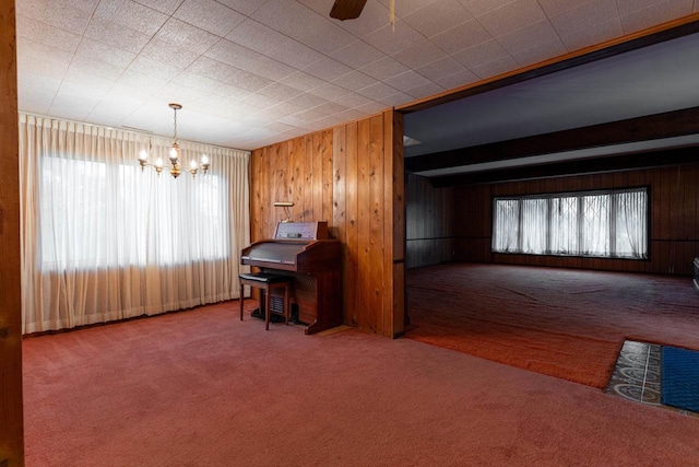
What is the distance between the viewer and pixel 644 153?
23.7ft

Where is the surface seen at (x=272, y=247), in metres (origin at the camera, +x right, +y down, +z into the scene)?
(-0.96, 0.18, 4.36)

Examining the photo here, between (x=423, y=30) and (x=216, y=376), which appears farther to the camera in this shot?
(x=216, y=376)

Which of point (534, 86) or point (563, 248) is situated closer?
point (534, 86)

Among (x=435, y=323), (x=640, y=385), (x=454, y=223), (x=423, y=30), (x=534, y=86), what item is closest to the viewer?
(x=423, y=30)

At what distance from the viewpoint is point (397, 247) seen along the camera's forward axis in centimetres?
365

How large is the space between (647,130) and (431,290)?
3.82 metres

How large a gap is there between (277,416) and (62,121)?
4100 mm

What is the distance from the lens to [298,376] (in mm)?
2719

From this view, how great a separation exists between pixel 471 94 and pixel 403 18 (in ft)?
4.37

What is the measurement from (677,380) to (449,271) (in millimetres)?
6176

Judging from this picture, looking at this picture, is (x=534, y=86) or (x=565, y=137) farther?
(x=565, y=137)

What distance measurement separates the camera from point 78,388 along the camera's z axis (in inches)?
100

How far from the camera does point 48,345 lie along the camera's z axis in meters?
3.51

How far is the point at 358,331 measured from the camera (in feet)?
12.7

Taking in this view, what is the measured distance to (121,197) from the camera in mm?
4371

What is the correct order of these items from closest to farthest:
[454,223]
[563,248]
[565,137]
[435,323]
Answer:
[435,323], [565,137], [563,248], [454,223]

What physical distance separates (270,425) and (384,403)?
2.45ft

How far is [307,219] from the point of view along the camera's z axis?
457 cm

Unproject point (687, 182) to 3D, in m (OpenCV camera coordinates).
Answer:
(7.59, -1.15, 7.81)

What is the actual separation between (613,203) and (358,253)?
8.01m

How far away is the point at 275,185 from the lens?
5.10m

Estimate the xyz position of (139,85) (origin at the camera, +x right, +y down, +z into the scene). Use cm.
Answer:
(-181, -127, 300)
